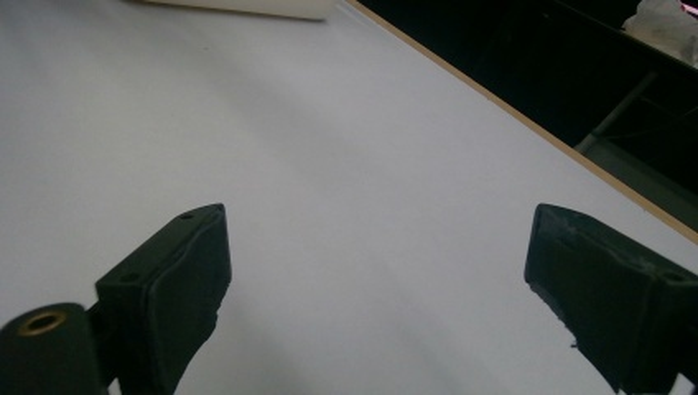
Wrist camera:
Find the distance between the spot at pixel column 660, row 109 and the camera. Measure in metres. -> It's about 1.348 metres away.
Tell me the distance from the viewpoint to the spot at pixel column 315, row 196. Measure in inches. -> Roughly 8.1 inches from the viewpoint.
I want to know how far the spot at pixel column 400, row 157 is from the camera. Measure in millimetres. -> 270 millimetres, roughly.
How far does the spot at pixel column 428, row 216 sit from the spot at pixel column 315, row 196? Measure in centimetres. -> Approximately 7.5 centimetres.
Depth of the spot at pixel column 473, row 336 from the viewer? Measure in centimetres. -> That's 17.4 centimetres.
